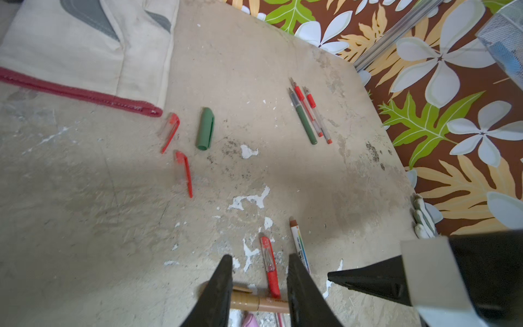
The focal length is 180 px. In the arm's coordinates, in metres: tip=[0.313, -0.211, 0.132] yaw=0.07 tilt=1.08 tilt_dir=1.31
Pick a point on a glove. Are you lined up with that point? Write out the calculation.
Glove: pixel (85, 56)
Going straight down, the gripper lands at: (198, 269)
Error right in the image ~ -0.152 m
Error up in the image ~ 0.180 m
Image right, in the arm's axes = (cos(yaw), sin(yaw)) = (cos(0.07), sin(0.07)) = (0.998, 0.070)
Image up, in the arm's axes = (-sin(yaw), cos(yaw)) = (-0.070, 0.998)
Move = error right * image right + error up * image up = -0.152 * (0.998, 0.070) + 0.180 * (-0.070, 0.998) = (-0.164, 0.169) m
New position = tip + move = (0.313, -0.211) + (-0.164, 0.169) = (0.149, -0.042) m
Distance to move = sqrt((-0.164)**2 + 0.169**2) = 0.235 m
Lined up (within 0.02 m)? 0.235 >= 0.02, so no
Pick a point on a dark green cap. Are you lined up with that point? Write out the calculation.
Dark green cap: pixel (205, 129)
Going straight down, the gripper lands at: (198, 269)
Error right in the image ~ -0.020 m (measured in the arm's xy plane; from this camera angle, the point appears right of the landing spot)
Error up in the image ~ 0.146 m
Image right, in the arm's axes = (cos(yaw), sin(yaw)) = (cos(0.07), sin(0.07)) = (0.998, 0.070)
Image up, in the arm's axes = (-sin(yaw), cos(yaw)) = (-0.070, 0.998)
Move = error right * image right + error up * image up = -0.020 * (0.998, 0.070) + 0.146 * (-0.070, 0.998) = (-0.030, 0.144) m
New position = tip + move = (0.313, -0.211) + (-0.030, 0.144) = (0.283, -0.067) m
Distance to move = sqrt((-0.030)**2 + 0.144**2) = 0.147 m
Lined up (within 0.02 m)? 0.147 >= 0.02, so no
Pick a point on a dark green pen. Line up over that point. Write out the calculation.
Dark green pen: pixel (306, 124)
Going straight down, the gripper lands at: (198, 269)
Error right in the image ~ 0.168 m
Error up in the image ~ 0.235 m
Image right, in the arm's axes = (cos(yaw), sin(yaw)) = (cos(0.07), sin(0.07)) = (0.998, 0.070)
Image up, in the arm's axes = (-sin(yaw), cos(yaw)) = (-0.070, 0.998)
Move = error right * image right + error up * image up = 0.168 * (0.998, 0.070) + 0.235 * (-0.070, 0.998) = (0.151, 0.246) m
New position = tip + move = (0.313, -0.211) + (0.151, 0.246) = (0.464, 0.035) m
Distance to move = sqrt(0.151**2 + 0.246**2) = 0.289 m
Lined up before moving (within 0.02 m)? 0.289 >= 0.02, so no
